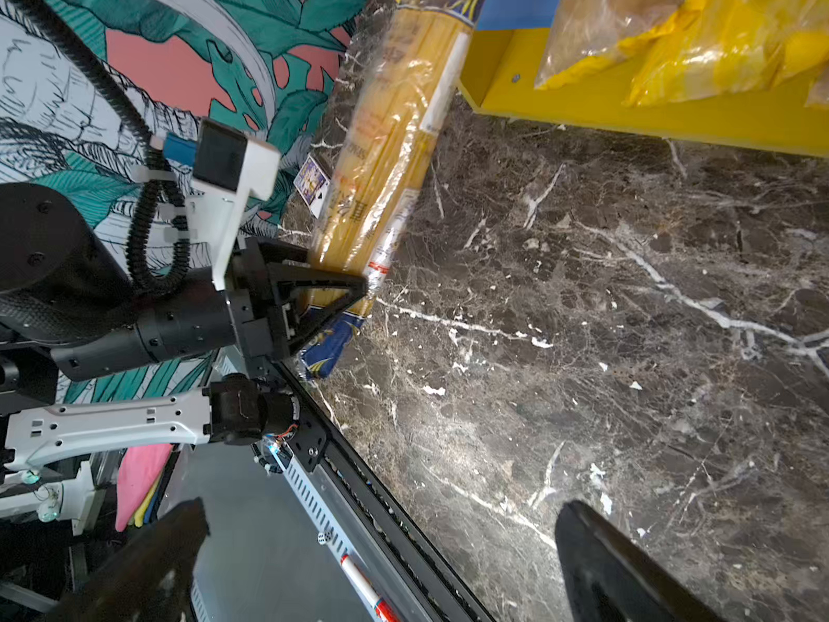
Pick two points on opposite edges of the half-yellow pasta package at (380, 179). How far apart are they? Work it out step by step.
True span ~ 6.4 cm
Edges: (336, 164), (418, 193)
Span in pixels = sqrt((418 - 336)**2 + (193 - 164)**2) = 87 px
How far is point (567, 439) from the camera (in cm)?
33.6
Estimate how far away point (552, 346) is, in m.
0.355
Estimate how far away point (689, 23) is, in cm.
17.7
